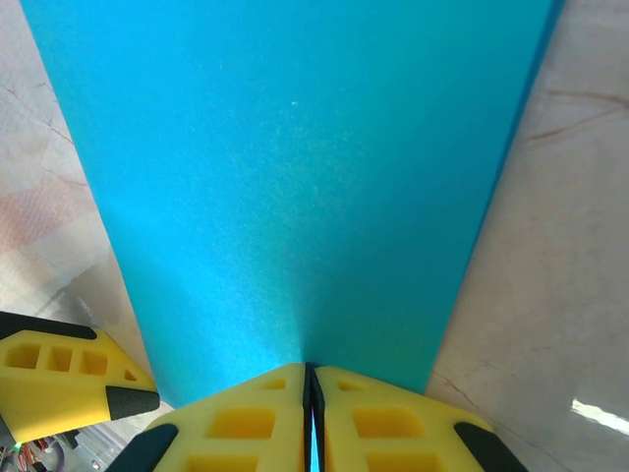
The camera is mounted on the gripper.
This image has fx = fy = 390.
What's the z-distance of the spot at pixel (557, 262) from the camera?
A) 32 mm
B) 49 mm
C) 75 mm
B
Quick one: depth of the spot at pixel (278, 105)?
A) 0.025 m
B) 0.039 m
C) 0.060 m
C
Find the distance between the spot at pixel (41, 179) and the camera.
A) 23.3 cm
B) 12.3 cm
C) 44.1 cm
B
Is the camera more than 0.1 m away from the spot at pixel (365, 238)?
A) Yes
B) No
B
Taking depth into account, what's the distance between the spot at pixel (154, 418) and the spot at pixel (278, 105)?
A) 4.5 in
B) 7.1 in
B
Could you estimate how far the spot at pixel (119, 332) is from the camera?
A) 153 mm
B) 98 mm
A
